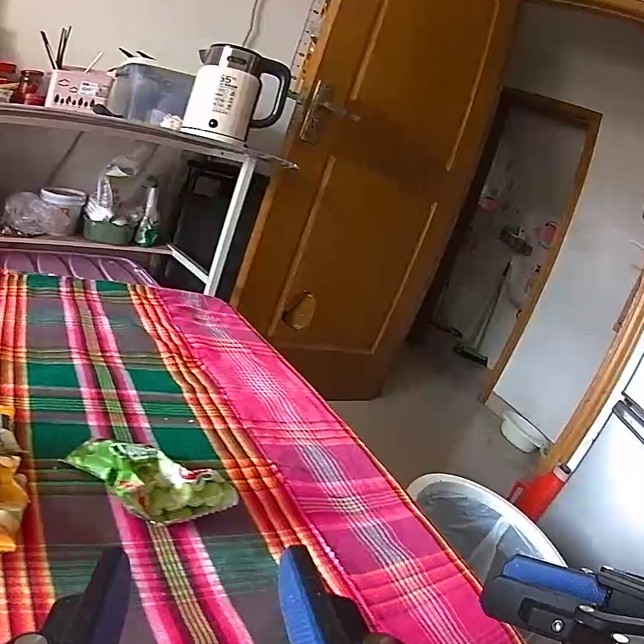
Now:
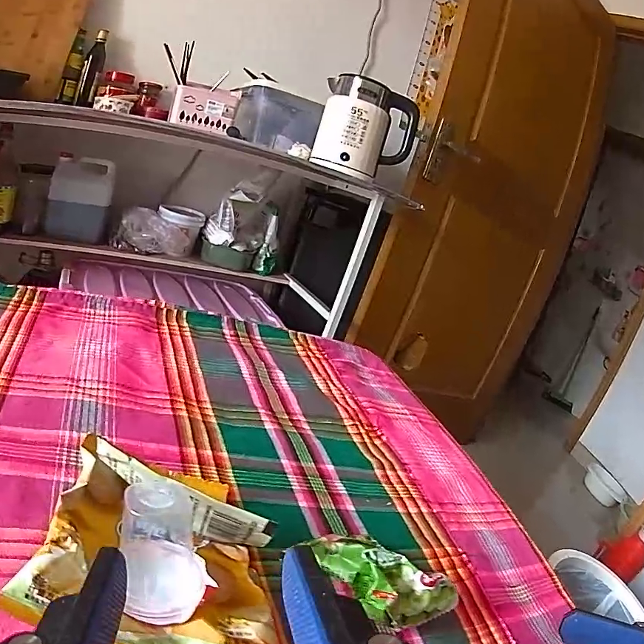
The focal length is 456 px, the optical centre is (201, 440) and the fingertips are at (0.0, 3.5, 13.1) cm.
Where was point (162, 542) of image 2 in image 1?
out of view
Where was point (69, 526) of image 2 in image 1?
out of view
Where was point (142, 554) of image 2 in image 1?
out of view
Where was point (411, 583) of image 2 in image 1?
[169, 477]
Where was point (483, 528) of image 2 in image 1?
[307, 443]
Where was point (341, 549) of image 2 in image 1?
[97, 448]
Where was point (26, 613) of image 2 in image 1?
out of view
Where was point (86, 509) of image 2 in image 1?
out of view
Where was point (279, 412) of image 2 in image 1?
[93, 350]
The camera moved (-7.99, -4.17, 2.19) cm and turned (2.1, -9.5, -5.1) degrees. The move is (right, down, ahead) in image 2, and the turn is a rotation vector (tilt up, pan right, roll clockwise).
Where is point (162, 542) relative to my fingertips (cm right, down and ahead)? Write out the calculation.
Match in image 1: out of view, so can't triangulate
Depth ≈ 17.0 cm
Right of the camera = (x - centre x) * depth / focal length = (162 - 201) * 17.0 / 456 = -1.5 cm
Down from the camera = (y - centre y) * depth / focal length = (542 - 440) * 17.0 / 456 = 3.8 cm
Offset = (right, down, depth) - fingertips = (-1.5, 3.8, 17.0) - (0.0, 3.5, 13.1) = (-1.5, 0.3, 3.9) cm
Between the fingers? no
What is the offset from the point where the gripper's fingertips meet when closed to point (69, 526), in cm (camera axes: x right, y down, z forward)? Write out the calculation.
Match in image 1: out of view, so can't triangulate
Depth ≈ 18.0 cm
Right of the camera ≈ -5.4 cm
Down from the camera ≈ 3.5 cm
Offset = (right, down, depth) - fingertips = (-5.4, 3.5, 18.0) - (0.0, 3.5, 13.1) = (-5.4, 0.0, 4.9) cm
Between the fingers? no
